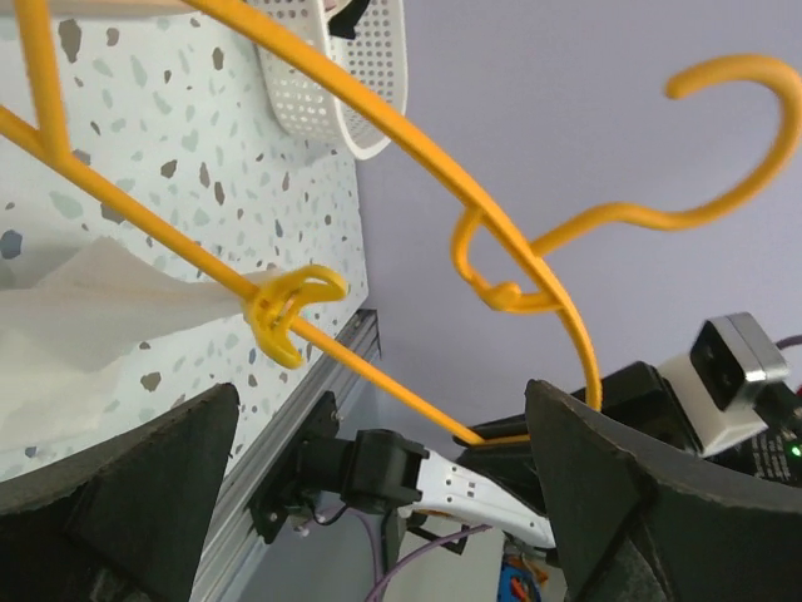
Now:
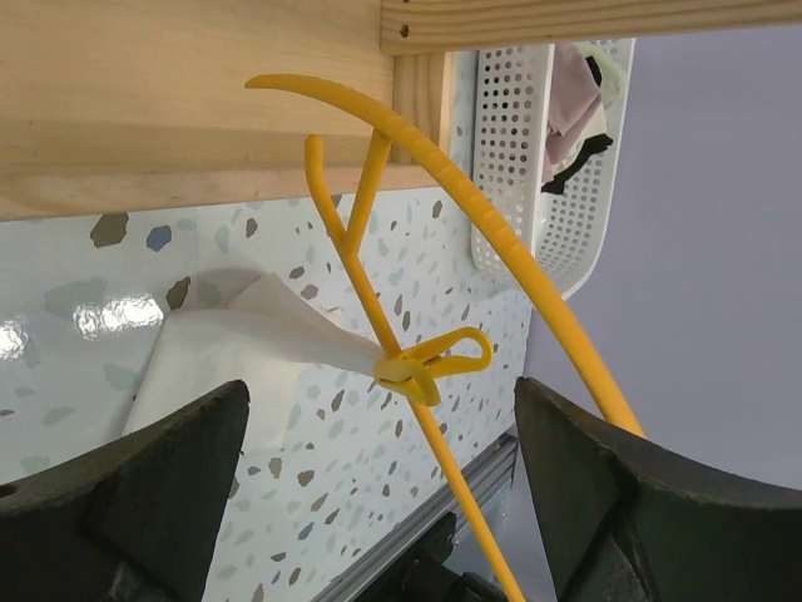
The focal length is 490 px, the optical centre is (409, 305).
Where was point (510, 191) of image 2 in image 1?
[294, 25]
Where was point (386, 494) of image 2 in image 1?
[253, 385]
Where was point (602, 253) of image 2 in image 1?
[409, 102]
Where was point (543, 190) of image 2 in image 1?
[331, 29]
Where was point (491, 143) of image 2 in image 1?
out of view
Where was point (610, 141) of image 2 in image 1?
out of view
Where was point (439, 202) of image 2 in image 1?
[218, 50]
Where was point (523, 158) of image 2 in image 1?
out of view
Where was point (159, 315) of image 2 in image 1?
out of view
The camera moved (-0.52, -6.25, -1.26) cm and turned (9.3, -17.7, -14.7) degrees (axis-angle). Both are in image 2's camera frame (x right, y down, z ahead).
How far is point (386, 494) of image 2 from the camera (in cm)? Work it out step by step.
In image 1: (253, 385)
Lens distortion: small
With the camera's turn undone = (253, 385) rotated by (-9.3, 17.7, 14.7) degrees = (381, 440)
Disparity in y = 440 - 494 = -54 px
Pixels from centre = 440 - 305 = 135 px
Depth = (focal length · move down - pixels from centre · move ahead) / disparity = (490 · (-6.25) - 135 · (-1.26)) / (-54) = (-3062.5 - (-170.1)) / (-54) = -2892.4 / (-54) = 53.6 cm
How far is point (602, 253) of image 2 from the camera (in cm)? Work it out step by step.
In image 1: (409, 102)
Lens distortion: small
With the camera's turn undone = (409, 102) rotated by (-9.3, 17.7, 14.7) degrees = (603, 206)
Disparity in y = 206 - 253 = -47 px
Pixels from centre = 206 - 305 = -99 px
Depth = (focal length · move down - pixels from centre · move ahead) / disparity = (490 · (-6.25) - (-99) · (-1.26)) / (-47) = (-3062.5 - 124.74) / (-47) = -3187.24 / (-47) = 67.8 cm
